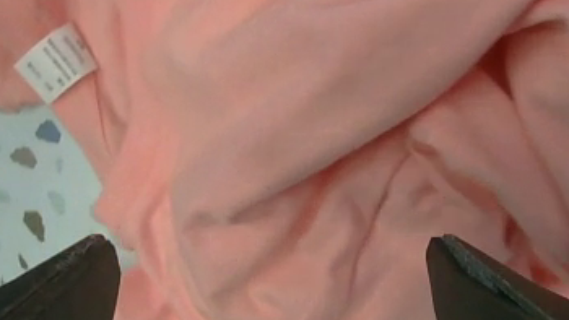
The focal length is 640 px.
Input: Is the gripper more to the left than the white care label is? (yes/no)
Output: No
Input: Is the gripper more to the left than the pink cloth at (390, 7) is? (yes/no)
Output: Yes
Input: Advance the TCP 230 millimeters along its approach direction: would it remain short of the white care label? (yes/no)
Output: No
Input: Going 30 millimeters along the direction the fingers point: short of the pink cloth still? (yes/no)
Output: Yes
